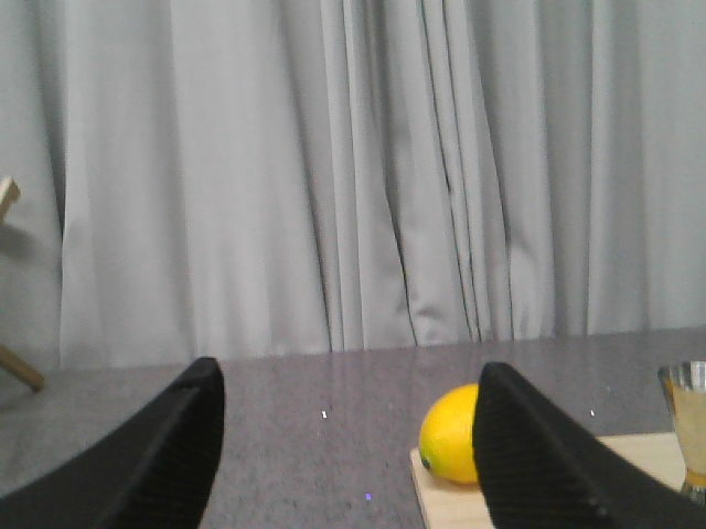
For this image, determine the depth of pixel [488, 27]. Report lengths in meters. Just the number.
0.790
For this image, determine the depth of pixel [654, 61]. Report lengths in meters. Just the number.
0.803
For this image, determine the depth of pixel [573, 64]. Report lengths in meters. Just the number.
0.788
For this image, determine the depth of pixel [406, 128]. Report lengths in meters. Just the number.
0.780
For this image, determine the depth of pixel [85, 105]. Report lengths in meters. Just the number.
0.728
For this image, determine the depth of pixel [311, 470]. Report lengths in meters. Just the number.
0.496
